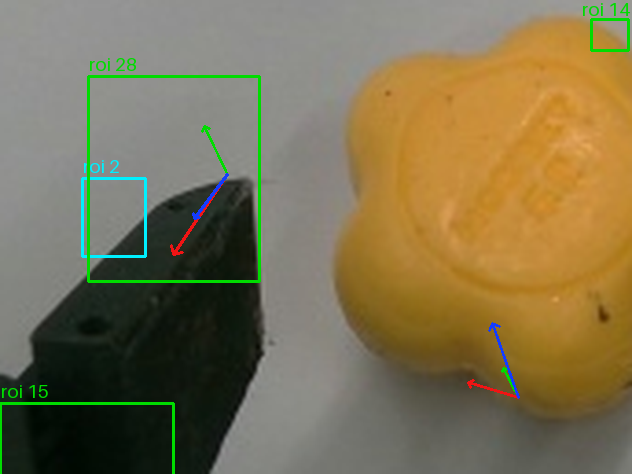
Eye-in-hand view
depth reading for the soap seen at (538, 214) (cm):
11
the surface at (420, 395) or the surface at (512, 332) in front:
surface at (512, 332)
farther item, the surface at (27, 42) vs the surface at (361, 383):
surface at (27, 42)
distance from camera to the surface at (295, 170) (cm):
16
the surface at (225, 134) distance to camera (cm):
17
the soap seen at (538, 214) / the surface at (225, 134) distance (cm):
8
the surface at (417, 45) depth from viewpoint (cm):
17
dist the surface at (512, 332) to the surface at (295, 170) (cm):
7
